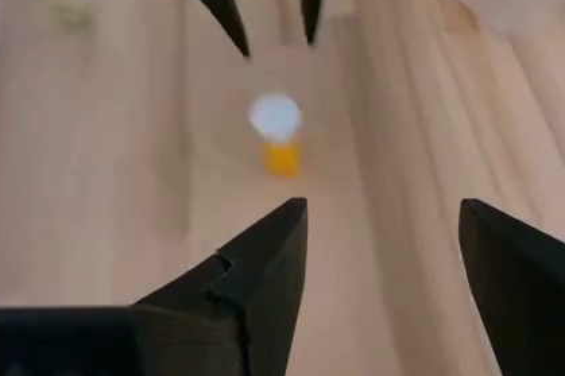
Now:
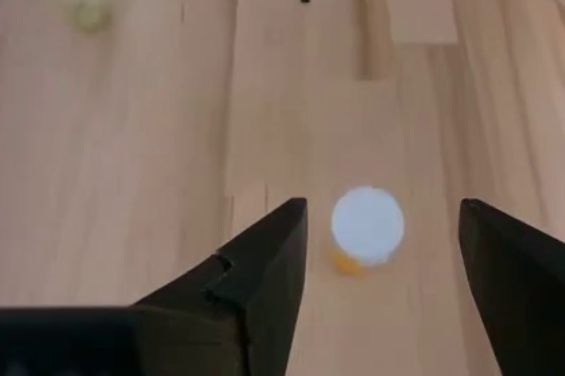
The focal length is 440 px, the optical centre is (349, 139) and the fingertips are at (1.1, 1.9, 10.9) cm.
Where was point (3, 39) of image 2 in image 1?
[7, 42]
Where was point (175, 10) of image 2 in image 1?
[139, 12]
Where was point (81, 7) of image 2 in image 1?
[67, 10]
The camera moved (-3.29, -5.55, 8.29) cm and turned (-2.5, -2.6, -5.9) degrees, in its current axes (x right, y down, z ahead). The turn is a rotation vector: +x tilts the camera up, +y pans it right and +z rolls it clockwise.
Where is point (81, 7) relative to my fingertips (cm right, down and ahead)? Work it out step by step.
In image 1: (67, 10)
Lens distortion: small
Corrected for the turn = (67, 10) rotated by (2.5, 2.6, 5.9) degrees = (106, -34)
Disparity in y = -34 - 7 = -41 px
Pixels from centre = -34 - 139 = -173 px
Depth = (focal length * move down - pixels from centre * move ahead) / disparity = (440 * (-5.55) - (-173) * 8.29) / (-41) = (-2442 - (-1434.17)) / (-41) = -1007.83 / (-41) = 24.6 cm
Right of the camera: about -15.2 cm
Down from the camera: about -7.5 cm
From the fingertips = (right, down, depth) - fingertips = (-15.2, -7.5, 24.6) - (1.1, 1.9, 10.9) = (-16.3, -9.4, 13.7) cm
Is that point where the fingertips would close? no
